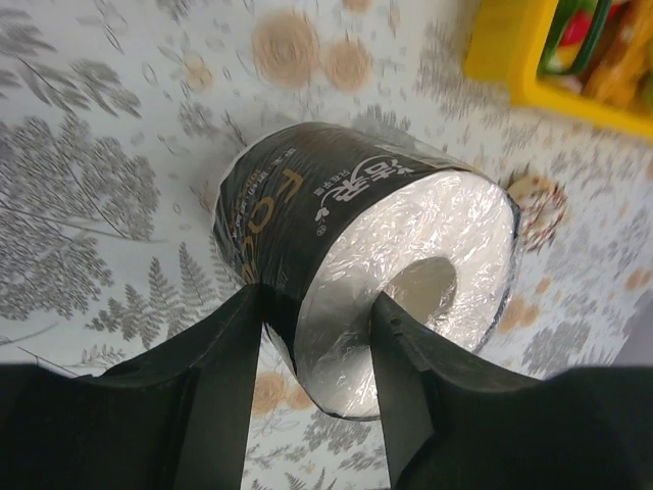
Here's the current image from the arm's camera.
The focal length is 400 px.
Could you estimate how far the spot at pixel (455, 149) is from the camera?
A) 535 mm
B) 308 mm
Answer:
B
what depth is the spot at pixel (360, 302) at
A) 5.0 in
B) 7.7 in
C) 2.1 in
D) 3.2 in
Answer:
A
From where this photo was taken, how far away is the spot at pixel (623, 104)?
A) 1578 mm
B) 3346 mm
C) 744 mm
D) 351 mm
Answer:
D
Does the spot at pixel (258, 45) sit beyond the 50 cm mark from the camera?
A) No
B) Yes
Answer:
A
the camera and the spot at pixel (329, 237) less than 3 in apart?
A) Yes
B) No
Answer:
B
